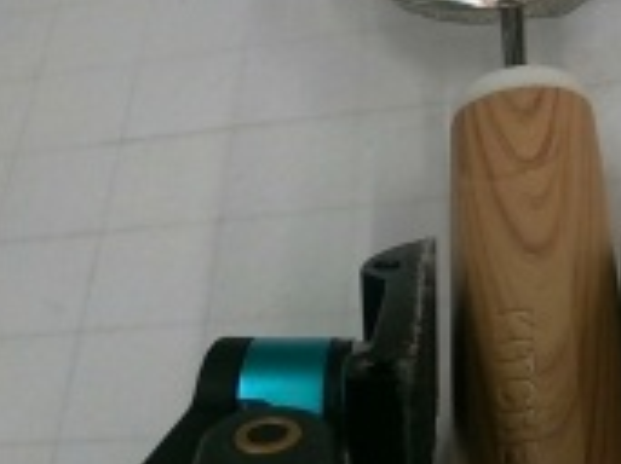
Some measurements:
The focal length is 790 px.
How far does pixel (274, 367) lie from the point of view of this shot?
[A] 79mm
[B] 118mm

A

Checking: how far is the wooden handle at (546, 389) from my camera right now?
[A] 43mm
[B] 85mm
[C] 22mm

B

What's the distance to pixel (325, 23) from the camera position?
[A] 162mm
[B] 89mm

A

Please compare pixel (426, 23) and pixel (41, 77) and say which is nearer to the camera.
[A] pixel (426, 23)
[B] pixel (41, 77)

A

